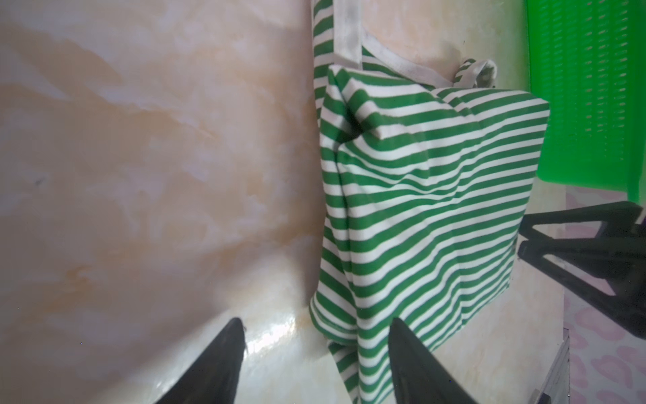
The bright green perforated basket at pixel x=582, y=76 is fixed in place; which horizontal direction should the striped garment at pixel x=429, y=155 be shifted to reach it?
Right.
Would 7.8 cm of travel straight ahead put the fingertips further forward than the striped garment at pixel x=429, y=155?
Yes.
If the bright green perforated basket at pixel x=582, y=76 is your reference, is the striped garment at pixel x=429, y=155 up or down in this image?
Down.
What is the depth of the bright green perforated basket at pixel x=582, y=76 relative to the striped garment at pixel x=429, y=155, as seen from the camera: farther or closer?
Farther.
